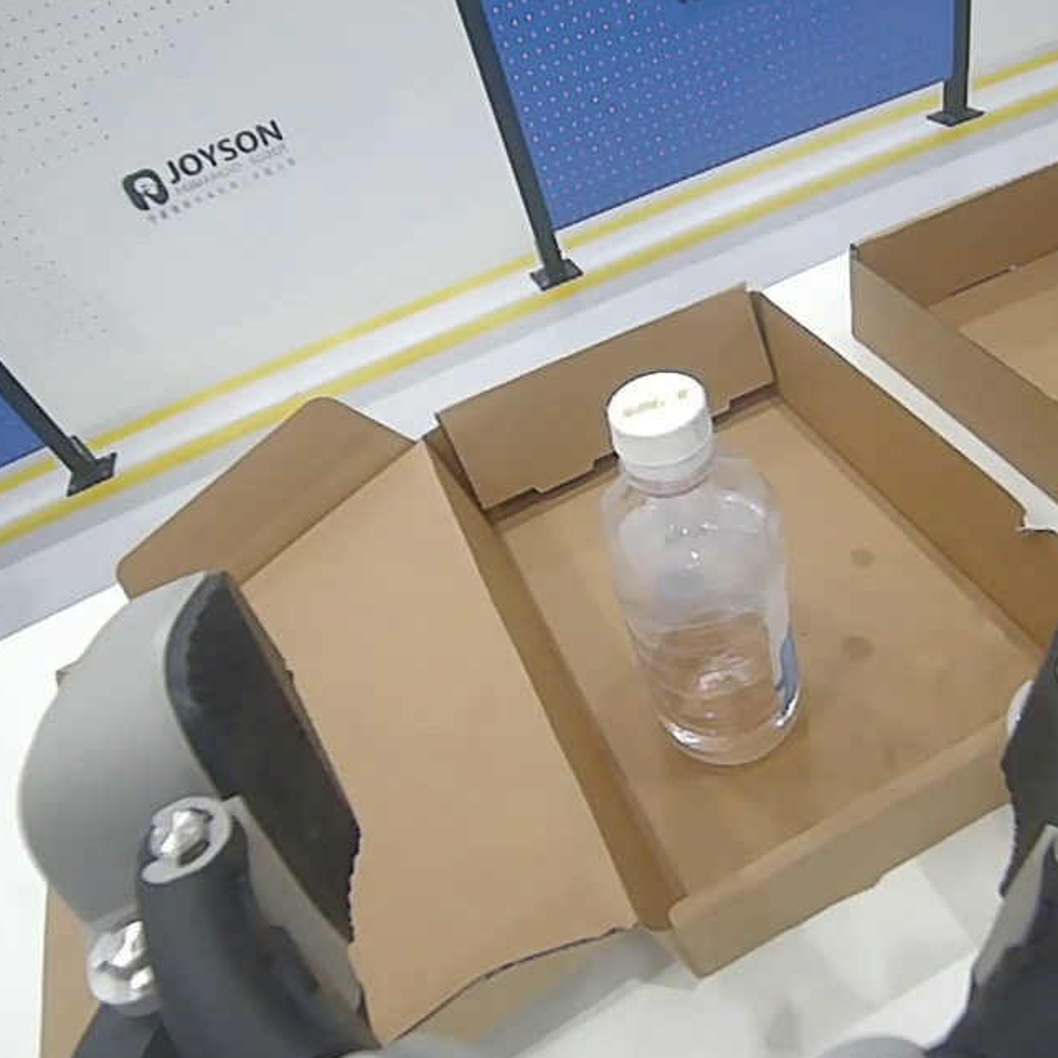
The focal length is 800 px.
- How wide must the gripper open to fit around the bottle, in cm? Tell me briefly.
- About 6.1cm across.
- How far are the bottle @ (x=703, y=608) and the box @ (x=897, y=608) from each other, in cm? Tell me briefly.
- Roughly 16.0cm in a straight line.
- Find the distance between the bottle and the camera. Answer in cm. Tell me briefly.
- Roughly 26.8cm from the viewpoint.
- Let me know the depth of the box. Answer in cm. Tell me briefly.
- I'd estimate 39.0cm.
